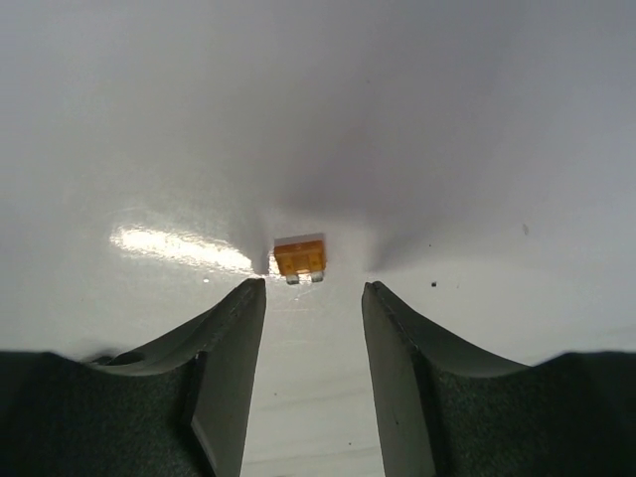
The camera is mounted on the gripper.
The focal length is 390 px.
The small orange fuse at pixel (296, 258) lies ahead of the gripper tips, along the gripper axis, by 0.8 cm.
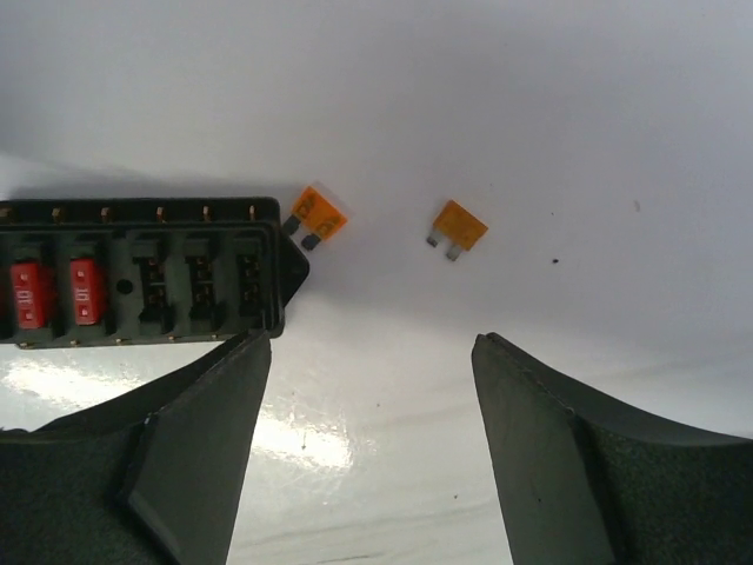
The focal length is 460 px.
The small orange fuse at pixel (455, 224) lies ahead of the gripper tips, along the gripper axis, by 5.2 cm.
